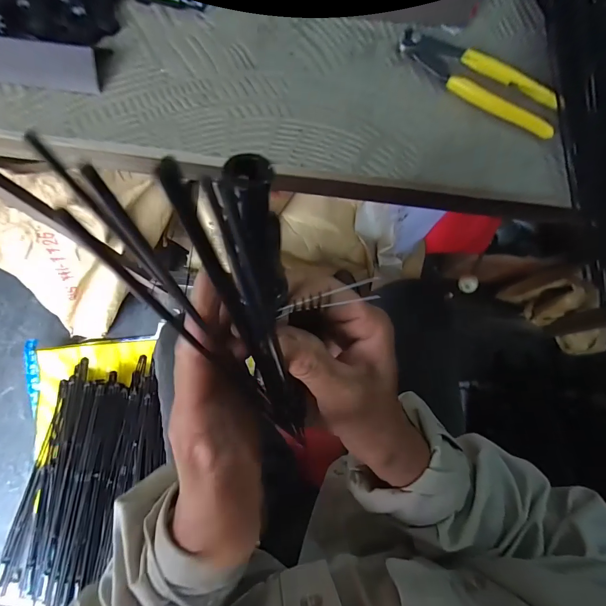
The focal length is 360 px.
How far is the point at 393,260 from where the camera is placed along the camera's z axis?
103.5 centimetres

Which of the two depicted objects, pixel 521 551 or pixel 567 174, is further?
pixel 567 174

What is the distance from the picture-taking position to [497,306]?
1014mm

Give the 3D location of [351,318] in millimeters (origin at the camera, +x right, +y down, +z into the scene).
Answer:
(25, 8, 181)

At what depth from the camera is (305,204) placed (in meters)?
1.04

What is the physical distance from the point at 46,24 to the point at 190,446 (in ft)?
1.29

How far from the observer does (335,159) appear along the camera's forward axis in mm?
322

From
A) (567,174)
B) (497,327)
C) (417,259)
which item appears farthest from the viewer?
(417,259)

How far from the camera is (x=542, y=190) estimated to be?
0.32m

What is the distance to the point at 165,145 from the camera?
31.8 centimetres

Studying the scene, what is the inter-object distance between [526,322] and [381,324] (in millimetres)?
962

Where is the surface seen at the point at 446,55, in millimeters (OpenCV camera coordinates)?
(143, -246, 354)

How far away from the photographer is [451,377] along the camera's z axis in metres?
1.12

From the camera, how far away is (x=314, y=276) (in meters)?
1.04

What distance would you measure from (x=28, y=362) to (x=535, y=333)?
4.629ft

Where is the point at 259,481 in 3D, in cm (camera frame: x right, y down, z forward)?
(-2.7, 11.0, 21.9)

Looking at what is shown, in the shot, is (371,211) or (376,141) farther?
(371,211)

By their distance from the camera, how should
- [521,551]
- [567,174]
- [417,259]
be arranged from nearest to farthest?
[521,551] < [567,174] < [417,259]

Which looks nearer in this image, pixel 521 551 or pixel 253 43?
pixel 521 551

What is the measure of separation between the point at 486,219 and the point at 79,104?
0.57 metres

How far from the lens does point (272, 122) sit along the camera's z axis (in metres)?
0.33

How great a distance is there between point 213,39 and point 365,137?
0.18 m

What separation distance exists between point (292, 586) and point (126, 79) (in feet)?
1.45
